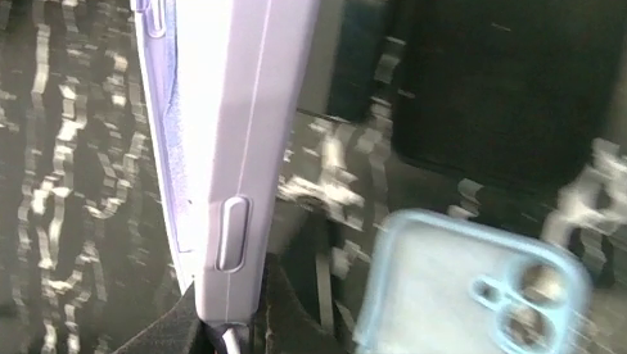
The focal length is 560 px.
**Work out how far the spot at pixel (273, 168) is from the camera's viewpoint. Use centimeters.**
About 7.8 centimeters.

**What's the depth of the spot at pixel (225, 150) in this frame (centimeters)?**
About 7.5 centimeters.

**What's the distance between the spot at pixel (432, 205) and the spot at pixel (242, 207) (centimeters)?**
About 15.8 centimeters.

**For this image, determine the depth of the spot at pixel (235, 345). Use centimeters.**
About 10.4 centimeters.

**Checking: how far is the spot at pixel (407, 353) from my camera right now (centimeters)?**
About 23.6 centimeters.

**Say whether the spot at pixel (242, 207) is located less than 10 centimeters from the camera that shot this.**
Yes.

